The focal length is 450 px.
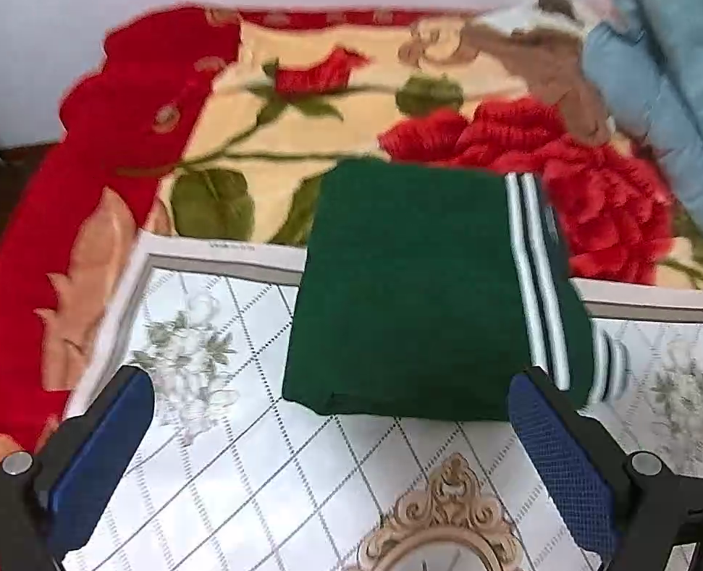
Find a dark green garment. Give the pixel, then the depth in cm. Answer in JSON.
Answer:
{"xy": [420, 293], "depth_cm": 43.5}

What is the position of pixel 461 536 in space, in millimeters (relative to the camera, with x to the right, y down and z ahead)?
(102, 231, 350)

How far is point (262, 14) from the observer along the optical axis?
2.523 feet

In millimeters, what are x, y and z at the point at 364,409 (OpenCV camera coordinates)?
(13, 117, 408)

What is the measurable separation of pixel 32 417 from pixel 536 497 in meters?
0.538

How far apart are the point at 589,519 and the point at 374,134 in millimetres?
588

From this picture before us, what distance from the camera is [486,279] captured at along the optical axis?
1.431 ft

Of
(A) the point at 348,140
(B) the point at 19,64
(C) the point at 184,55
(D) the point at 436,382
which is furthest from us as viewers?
(B) the point at 19,64

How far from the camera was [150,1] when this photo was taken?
2.517ft

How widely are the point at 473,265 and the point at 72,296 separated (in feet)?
1.548

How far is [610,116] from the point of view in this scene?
0.580m

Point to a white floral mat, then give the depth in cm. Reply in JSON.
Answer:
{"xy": [253, 481], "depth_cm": 38.2}

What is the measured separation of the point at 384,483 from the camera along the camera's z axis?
38.2cm

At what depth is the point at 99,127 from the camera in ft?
2.001

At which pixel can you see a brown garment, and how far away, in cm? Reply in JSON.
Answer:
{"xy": [543, 61], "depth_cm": 63.5}

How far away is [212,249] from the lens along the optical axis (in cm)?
51.1

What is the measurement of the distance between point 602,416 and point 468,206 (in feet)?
0.898

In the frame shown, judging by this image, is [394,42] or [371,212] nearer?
[371,212]

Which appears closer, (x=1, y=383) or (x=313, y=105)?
(x=1, y=383)

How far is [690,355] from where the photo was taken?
419mm
